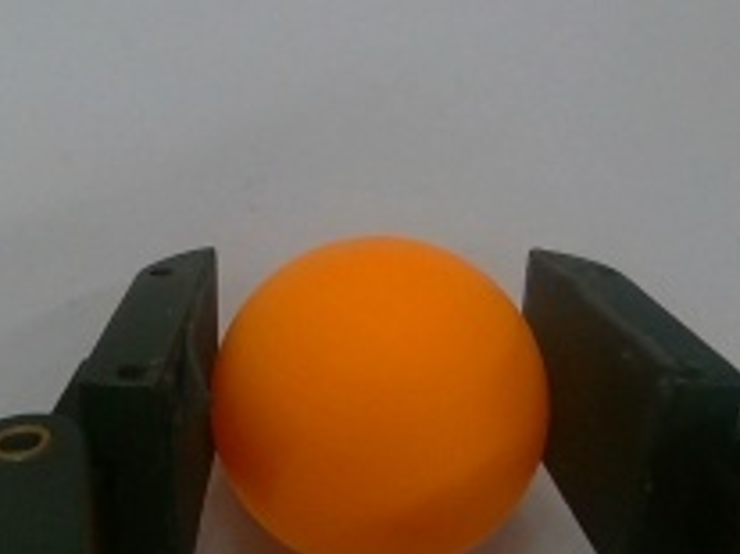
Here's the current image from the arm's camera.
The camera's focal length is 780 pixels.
Operator: Give an estimate of the distance between the orange ball seen at (x=380, y=405) and the spot at (x=359, y=69). Report lengths in millimeters.
Robot: 100 millimeters
Operator: Give an estimate of the distance between the spot at (x=352, y=316) and the spot at (x=584, y=491). Report lengths in millimeters.
Robot: 32 millimeters
Operator: Give an estimate of the distance between the spot at (x=720, y=216) and the spot at (x=201, y=184). Report lengths in millimeters.
Robot: 96 millimeters
Operator: Give an estimate of the distance between the spot at (x=727, y=384) and the spot at (x=391, y=309). Report lengths in millimeters.
Robot: 33 millimeters
Operator: How far off is the spot at (x=727, y=384) from whoever took this picture in millimeters?
Robot: Its depth is about 74 millimeters.
Operator: Answer this for the image: the spot at (x=359, y=69) closer to the camera than the orange ball seen at (x=380, y=405)?
Robot: No
Operator: How far from the camera would you say the spot at (x=584, y=491) is in millimeters?
Robot: The spot at (x=584, y=491) sits about 87 millimeters away.
